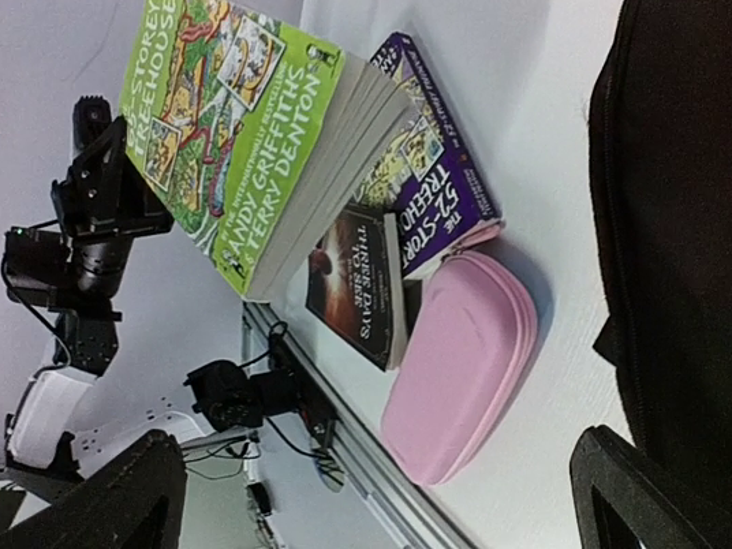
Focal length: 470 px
Cropping away the upper part of the picture bit by bit, which of the purple book located at (426, 198) or the dark book located at (366, 283) is the last to remain? Answer: the dark book
After turning the picture upside down, would the dark book located at (366, 283) end up nearer the top edge than the purple book located at (426, 198)? Answer: yes
